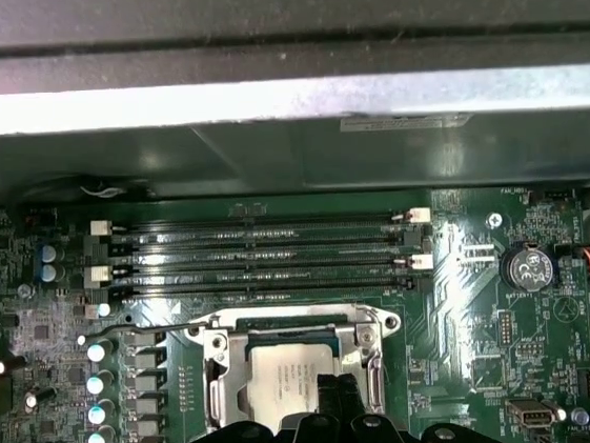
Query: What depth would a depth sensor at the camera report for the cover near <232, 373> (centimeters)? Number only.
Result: 18.3
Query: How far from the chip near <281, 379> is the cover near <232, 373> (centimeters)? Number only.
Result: 2.2
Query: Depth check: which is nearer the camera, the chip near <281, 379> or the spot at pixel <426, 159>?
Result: spot at pixel <426, 159>
